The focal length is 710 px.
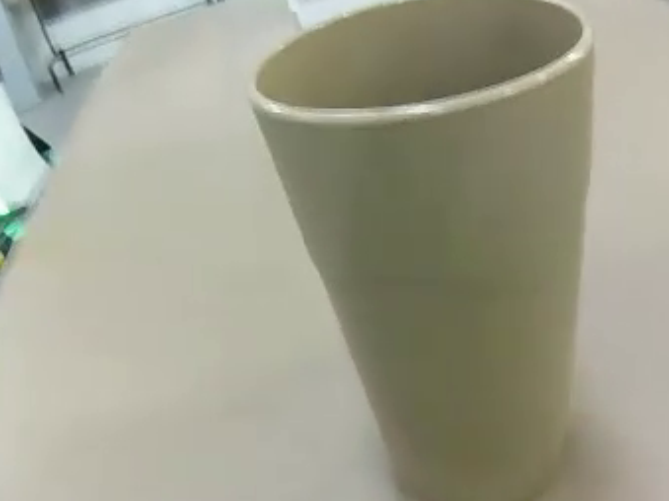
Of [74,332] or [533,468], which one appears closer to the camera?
[533,468]

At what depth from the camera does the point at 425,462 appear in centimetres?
22.0

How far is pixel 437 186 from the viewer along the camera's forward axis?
0.146 m

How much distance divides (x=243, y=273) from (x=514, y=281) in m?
0.243

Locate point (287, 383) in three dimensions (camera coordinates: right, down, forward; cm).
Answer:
(-2.1, 5.8, 31.2)

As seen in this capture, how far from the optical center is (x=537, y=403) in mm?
201

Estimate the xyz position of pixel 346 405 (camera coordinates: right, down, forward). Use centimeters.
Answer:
(0.5, 6.4, 29.3)

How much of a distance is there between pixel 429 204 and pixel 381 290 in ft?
0.100

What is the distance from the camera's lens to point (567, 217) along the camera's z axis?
6.55 inches

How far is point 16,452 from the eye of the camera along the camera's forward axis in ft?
1.026

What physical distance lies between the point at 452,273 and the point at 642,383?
0.149 meters

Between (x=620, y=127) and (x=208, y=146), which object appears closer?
(x=620, y=127)

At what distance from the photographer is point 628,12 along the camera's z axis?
1.973ft

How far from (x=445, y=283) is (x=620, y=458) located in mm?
128

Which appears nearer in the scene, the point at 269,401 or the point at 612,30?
the point at 269,401

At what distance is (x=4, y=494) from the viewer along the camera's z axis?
0.291 m

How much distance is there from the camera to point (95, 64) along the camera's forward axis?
3.904 m
